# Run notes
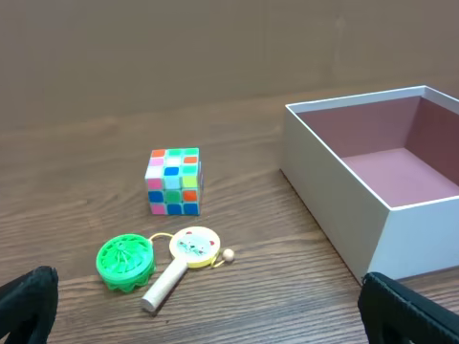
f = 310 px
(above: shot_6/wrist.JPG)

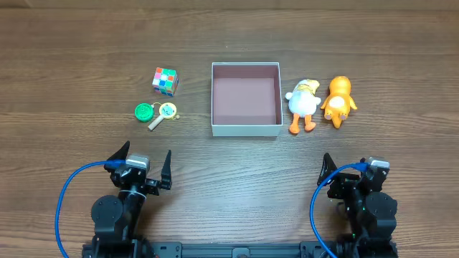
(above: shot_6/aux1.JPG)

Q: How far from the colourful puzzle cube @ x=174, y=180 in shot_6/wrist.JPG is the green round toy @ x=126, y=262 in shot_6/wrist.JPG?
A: About 9.5 centimetres.
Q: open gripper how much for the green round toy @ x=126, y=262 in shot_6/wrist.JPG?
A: About 5.1 centimetres.
